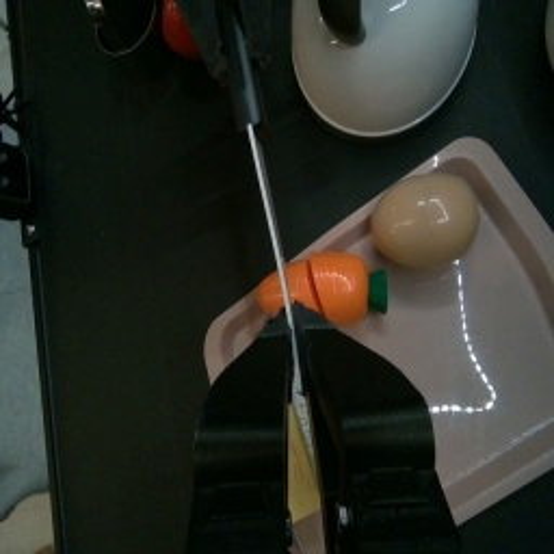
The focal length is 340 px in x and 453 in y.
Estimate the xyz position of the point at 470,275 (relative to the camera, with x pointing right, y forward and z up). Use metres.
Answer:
(0.118, 0.207, 0.000)

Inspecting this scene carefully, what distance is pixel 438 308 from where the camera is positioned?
209mm

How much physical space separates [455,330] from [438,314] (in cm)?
1.2

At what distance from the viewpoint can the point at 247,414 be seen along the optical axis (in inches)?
2.90

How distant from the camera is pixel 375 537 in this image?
63mm

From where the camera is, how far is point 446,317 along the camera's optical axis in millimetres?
207

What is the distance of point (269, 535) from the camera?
0.209 ft

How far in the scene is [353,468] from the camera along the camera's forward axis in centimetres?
7.1

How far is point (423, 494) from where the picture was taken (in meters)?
0.07

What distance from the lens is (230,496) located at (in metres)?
0.07

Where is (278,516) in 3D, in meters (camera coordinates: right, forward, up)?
(0.000, 0.066, -0.035)

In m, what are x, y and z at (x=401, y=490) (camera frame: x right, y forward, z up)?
(0.025, 0.068, -0.033)

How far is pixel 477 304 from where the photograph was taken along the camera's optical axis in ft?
0.67
